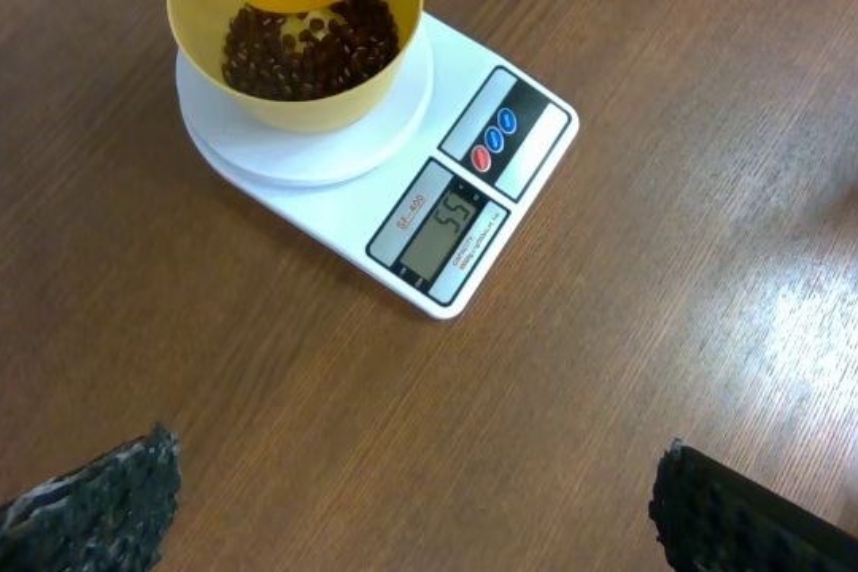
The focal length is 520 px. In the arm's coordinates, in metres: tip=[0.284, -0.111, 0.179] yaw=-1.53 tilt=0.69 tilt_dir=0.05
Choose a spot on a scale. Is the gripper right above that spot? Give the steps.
Scale: at (409, 188)
Spot straight below the gripper: (423, 431)
Gap right in the image ~ -0.011 m
Gap up in the image ~ 0.133 m
Image right, in the arm's axes = (cos(yaw), sin(yaw)) = (cos(-1.53), sin(-1.53)) = (0.041, -0.999)
Image up, in the arm's axes = (-sin(yaw), cos(yaw)) = (0.999, 0.041)
Move = gap right * image right + gap up * image up = -0.011 * (0.041, -0.999) + 0.133 * (0.999, 0.041) = (0.132, 0.016) m
New position = tip + move = (0.284, -0.111) + (0.132, 0.016) = (0.416, -0.095) m
Distance to move = sqrt(0.132**2 + 0.016**2) = 0.133 m
Lined up (within 0.02 m)? 0.133 >= 0.02, so no
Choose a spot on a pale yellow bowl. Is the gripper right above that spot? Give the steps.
Pale yellow bowl: at (309, 118)
Spot straight below the gripper: (423, 431)
Gap right in the image ~ -0.054 m
Gap up in the image ~ 0.140 m
Image right, in the arm's axes = (cos(yaw), sin(yaw)) = (cos(-1.53), sin(-1.53)) = (0.041, -0.999)
Image up, in the arm's axes = (-sin(yaw), cos(yaw)) = (0.999, 0.041)
Move = gap right * image right + gap up * image up = -0.054 * (0.041, -0.999) + 0.140 * (0.999, 0.041) = (0.138, 0.060) m
New position = tip + move = (0.284, -0.111) + (0.138, 0.060) = (0.422, -0.051) m
Distance to move = sqrt(0.138**2 + 0.060**2) = 0.150 m
Lined up (within 0.02 m)? 0.150 >= 0.02, so no
